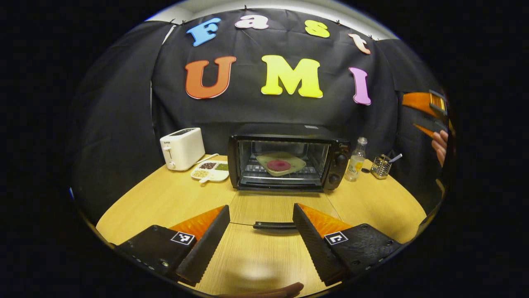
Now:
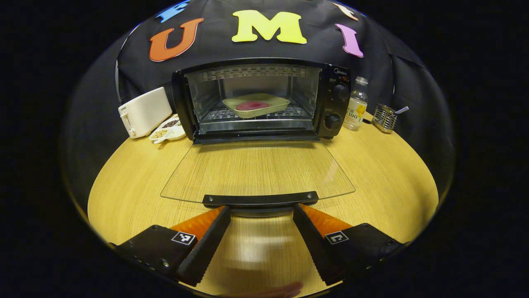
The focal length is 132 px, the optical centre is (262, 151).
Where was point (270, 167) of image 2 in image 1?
[289, 210]
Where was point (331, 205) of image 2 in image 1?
hidden
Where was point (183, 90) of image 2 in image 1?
[236, 151]
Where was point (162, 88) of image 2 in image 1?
[199, 129]
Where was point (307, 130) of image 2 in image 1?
[316, 185]
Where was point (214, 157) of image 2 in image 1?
[251, 201]
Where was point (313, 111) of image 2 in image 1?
[321, 172]
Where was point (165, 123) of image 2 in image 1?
[202, 164]
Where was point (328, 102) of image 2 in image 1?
[332, 168]
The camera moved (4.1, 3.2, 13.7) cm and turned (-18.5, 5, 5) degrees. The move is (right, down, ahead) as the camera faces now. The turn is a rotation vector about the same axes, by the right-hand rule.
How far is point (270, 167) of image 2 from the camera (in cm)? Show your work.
In image 1: (289, 210)
Lens distortion: too large to triangulate
Depth by eye ≈ 23.0 cm
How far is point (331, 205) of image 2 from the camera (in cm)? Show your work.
In image 1: hidden, so can't triangulate
Depth by eye ≈ 16.2 cm
